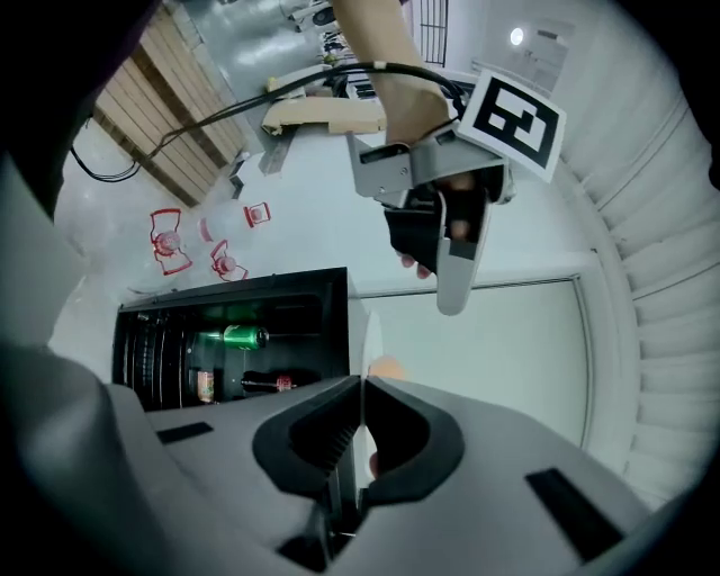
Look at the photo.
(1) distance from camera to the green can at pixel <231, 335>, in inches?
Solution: 14.0 in
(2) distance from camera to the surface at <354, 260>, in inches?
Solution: 30.6 in
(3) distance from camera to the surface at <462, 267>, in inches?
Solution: 4.9 in
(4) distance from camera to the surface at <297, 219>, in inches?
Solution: 34.9 in
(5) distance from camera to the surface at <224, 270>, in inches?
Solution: 22.2 in
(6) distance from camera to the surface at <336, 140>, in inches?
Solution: 42.8 in
